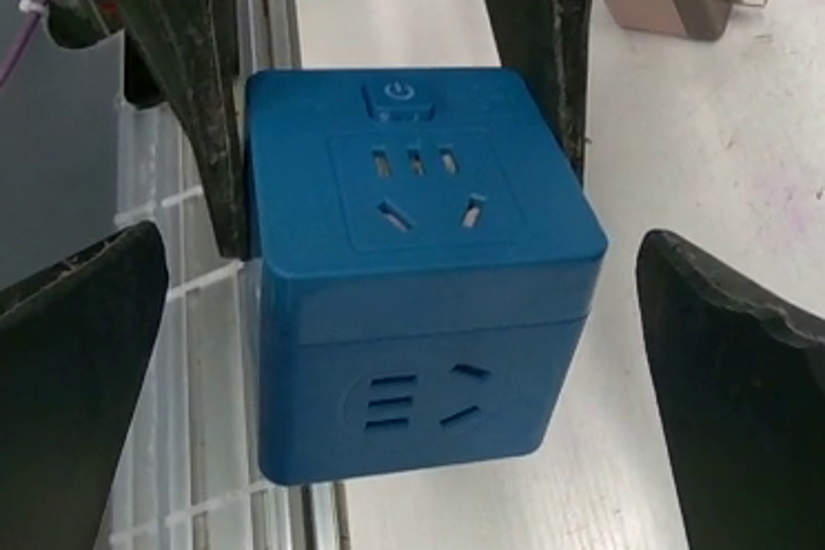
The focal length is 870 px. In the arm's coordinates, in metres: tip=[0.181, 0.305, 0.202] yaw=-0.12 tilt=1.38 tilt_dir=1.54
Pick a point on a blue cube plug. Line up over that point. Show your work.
Blue cube plug: at (429, 238)
Going straight down, the gripper lands at: (400, 247)
Error right in the image ≈ 0.007 m
Error up in the image ≈ -0.001 m
Image right, in the arm's axes = (cos(yaw), sin(yaw)) = (cos(-0.12), sin(-0.12)) = (0.993, -0.120)
Image up, in the arm's axes = (-sin(yaw), cos(yaw)) = (0.120, 0.993)
Move = error right * image right + error up * image up = 0.007 * (0.993, -0.120) + (-0.001) * (0.120, 0.993) = (0.007, -0.002) m
Goal = tip + move = (0.181, 0.305) + (0.007, -0.002) = (0.188, 0.303) m
Distance to move = sqrt(0.007^2 + (-0.002)^2) = 0.007 m
Lined up to begin with (within 0.02 m)? 0.007 < 0.02, so yes
